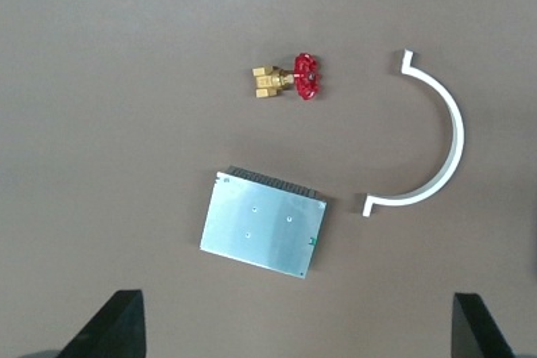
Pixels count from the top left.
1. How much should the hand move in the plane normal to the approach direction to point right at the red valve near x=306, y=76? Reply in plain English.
In the gripper frame, pointing the fingers straight at the red valve near x=306, y=76 calls for a shift of 2 cm left and 8 cm up.
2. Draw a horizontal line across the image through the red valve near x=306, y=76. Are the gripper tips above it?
No.
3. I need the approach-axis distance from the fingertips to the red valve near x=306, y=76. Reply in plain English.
Along the gripper's pointing direction, the red valve near x=306, y=76 lies ahead of the fingertips by 42 cm.
